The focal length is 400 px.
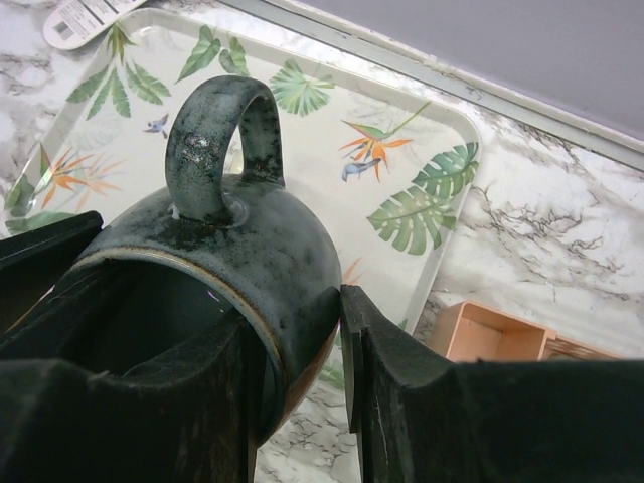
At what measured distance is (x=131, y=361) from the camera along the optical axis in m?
0.13

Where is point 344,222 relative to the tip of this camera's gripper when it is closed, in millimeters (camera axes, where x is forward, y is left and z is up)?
(251, -28, 39)

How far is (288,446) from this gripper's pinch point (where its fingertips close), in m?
0.28

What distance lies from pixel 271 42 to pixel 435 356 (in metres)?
0.47

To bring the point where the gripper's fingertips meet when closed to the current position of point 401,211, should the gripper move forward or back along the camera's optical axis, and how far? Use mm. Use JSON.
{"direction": "forward", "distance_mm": 250}

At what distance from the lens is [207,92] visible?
0.10 meters

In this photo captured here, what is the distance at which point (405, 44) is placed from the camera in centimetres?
45.6

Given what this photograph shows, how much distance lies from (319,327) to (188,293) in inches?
1.92

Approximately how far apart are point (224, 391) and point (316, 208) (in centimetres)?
34.6

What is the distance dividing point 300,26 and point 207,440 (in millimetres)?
509

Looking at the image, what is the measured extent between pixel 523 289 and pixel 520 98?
0.21 m

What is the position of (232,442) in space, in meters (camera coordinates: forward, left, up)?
(0.071, 0.016, -0.036)

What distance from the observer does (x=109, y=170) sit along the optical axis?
0.43 metres

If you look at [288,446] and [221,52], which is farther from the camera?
[221,52]

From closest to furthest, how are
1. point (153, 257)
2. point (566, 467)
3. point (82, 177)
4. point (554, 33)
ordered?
1. point (566, 467)
2. point (153, 257)
3. point (554, 33)
4. point (82, 177)

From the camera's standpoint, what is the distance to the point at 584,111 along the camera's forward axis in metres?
0.41

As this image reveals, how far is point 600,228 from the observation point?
1.267 feet

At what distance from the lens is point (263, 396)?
0.369 feet

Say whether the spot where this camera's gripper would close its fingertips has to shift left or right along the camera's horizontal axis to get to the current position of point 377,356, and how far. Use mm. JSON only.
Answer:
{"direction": "right", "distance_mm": 18}

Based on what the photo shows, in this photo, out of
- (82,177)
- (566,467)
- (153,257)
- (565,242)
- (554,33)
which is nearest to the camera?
(566,467)

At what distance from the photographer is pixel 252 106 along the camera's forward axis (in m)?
0.13

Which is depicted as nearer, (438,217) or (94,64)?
(438,217)

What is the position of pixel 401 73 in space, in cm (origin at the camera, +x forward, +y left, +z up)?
(45.2, -8.9, 19.4)

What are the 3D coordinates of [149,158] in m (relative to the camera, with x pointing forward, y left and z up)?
(0.433, 0.192, 0.093)

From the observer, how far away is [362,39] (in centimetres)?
47.0

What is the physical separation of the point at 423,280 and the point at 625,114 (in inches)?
10.45

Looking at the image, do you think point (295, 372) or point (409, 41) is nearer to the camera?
point (295, 372)
